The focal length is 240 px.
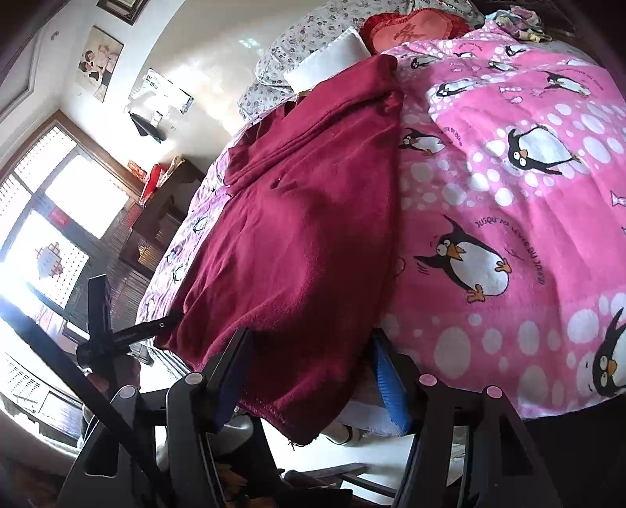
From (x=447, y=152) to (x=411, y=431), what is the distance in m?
0.202

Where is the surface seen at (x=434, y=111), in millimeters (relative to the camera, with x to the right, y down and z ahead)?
(137, -172, 194)

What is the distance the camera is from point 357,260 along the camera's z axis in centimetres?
13.7

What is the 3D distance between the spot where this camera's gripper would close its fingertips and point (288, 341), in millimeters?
13

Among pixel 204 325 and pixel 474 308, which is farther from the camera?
pixel 204 325

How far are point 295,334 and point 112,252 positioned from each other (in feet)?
9.287

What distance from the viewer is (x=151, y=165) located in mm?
1970

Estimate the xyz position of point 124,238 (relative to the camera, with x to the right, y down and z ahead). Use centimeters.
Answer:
(-205.3, -33.3, 207.4)

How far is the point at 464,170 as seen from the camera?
0.465ft

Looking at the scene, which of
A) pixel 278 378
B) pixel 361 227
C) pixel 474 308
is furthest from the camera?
pixel 361 227

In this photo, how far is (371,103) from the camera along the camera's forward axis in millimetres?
233

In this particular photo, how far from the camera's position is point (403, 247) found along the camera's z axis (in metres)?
0.138

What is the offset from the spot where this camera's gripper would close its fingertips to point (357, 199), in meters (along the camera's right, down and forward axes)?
(0.035, -0.088, 0.041)

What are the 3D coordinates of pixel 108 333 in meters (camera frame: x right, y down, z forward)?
(-0.240, 0.078, 0.206)

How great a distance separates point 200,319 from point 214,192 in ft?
1.467

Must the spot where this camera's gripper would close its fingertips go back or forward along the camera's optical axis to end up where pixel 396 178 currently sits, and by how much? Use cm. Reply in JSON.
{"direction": "forward", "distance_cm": 4.2}

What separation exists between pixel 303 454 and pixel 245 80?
6.443 feet

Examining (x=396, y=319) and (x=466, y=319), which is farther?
(x=396, y=319)

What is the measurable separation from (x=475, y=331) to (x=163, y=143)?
2482 millimetres

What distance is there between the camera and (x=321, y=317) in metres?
0.124

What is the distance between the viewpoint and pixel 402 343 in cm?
10.8

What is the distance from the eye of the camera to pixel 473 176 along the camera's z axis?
0.135m

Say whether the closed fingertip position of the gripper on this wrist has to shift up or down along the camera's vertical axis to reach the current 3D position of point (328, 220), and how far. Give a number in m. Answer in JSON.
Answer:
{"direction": "up", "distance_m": 0.070}

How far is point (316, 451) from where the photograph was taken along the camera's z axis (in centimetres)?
60.0

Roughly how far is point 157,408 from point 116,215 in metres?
2.987

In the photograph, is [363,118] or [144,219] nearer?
[363,118]

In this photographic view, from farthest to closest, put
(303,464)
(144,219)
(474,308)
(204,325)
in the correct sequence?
(144,219) > (303,464) > (204,325) > (474,308)
